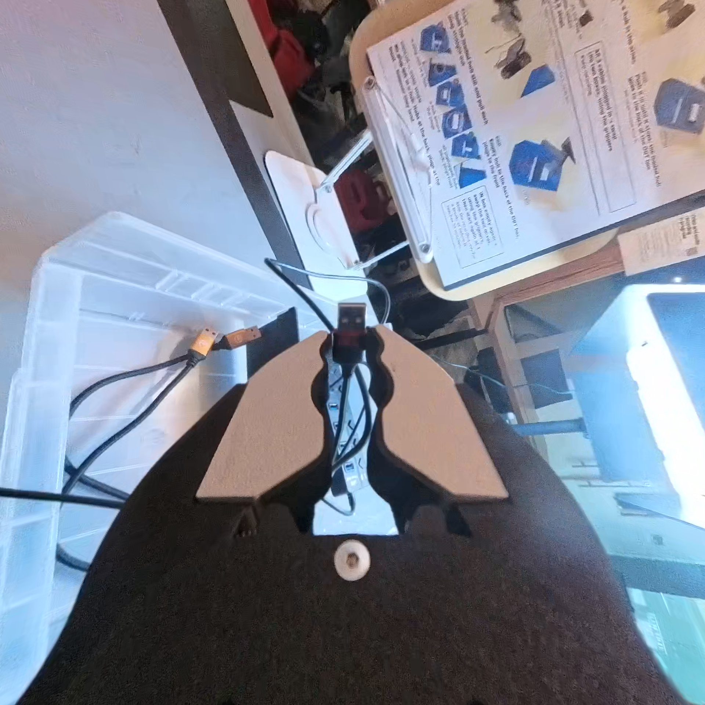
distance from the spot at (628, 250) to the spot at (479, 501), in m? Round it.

2.71 m.

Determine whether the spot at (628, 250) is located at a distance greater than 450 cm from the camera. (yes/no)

No.

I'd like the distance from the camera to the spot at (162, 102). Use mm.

298 mm.

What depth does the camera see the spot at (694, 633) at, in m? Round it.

3.69 m.

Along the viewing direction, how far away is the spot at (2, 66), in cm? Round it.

20 cm.

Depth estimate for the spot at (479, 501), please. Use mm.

62 mm.

